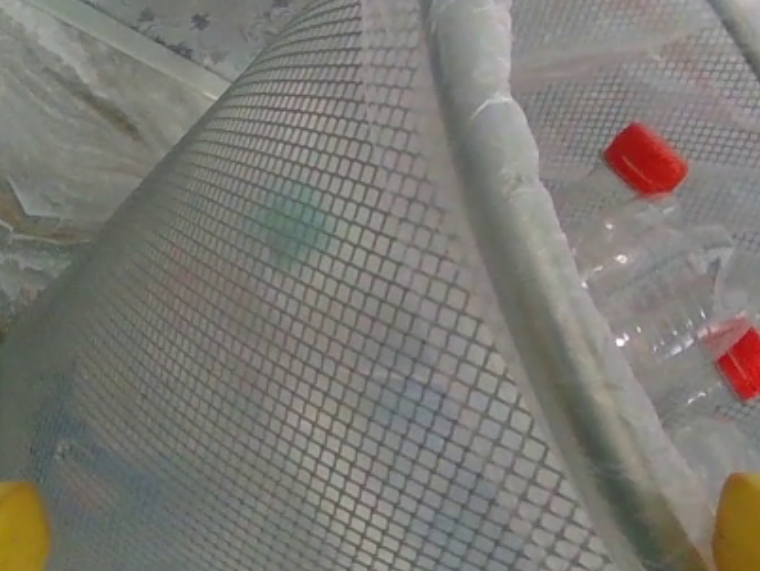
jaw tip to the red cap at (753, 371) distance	0.221 m
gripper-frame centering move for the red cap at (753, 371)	0.137 m to the right, then 0.085 m down
